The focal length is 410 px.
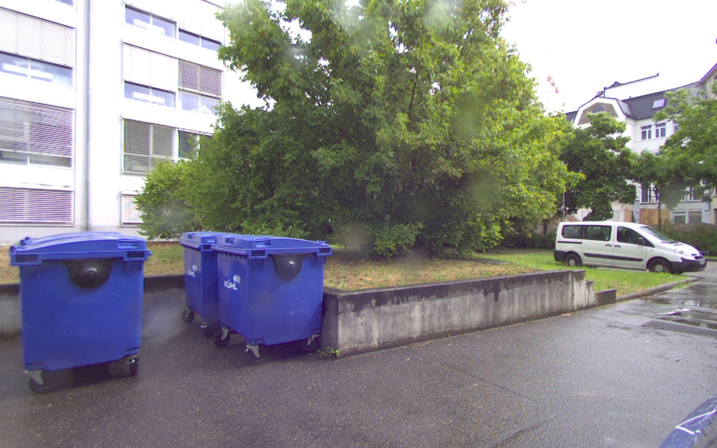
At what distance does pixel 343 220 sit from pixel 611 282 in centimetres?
731

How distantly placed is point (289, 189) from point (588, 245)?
41.2ft

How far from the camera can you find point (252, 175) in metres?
9.88

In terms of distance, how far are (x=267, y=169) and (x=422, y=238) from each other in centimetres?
430

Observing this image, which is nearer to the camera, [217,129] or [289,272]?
[289,272]

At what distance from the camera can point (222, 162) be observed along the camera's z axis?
381 inches

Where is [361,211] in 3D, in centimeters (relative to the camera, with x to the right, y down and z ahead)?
(7, -27, 887)

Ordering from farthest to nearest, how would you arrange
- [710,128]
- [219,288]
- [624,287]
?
[710,128] > [624,287] > [219,288]

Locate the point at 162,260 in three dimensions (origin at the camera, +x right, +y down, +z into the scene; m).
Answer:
(-4.31, 0.76, 8.94)

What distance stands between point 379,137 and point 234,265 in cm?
360

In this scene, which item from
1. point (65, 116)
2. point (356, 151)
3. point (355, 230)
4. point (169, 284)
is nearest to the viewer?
point (169, 284)

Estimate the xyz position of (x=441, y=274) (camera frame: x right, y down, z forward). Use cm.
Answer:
(123, 72, 601)

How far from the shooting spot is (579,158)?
3154 centimetres

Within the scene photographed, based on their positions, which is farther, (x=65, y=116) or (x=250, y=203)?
(x=65, y=116)

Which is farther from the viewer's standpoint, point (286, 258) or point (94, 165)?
point (94, 165)

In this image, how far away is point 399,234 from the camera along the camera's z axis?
8.30m

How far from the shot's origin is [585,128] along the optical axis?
30981 mm

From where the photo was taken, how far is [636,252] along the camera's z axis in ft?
47.3

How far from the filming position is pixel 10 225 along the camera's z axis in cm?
1475

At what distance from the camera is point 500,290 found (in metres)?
6.30

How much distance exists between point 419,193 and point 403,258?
2.00 meters

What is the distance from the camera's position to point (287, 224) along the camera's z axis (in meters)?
8.90

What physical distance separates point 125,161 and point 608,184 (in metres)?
29.6
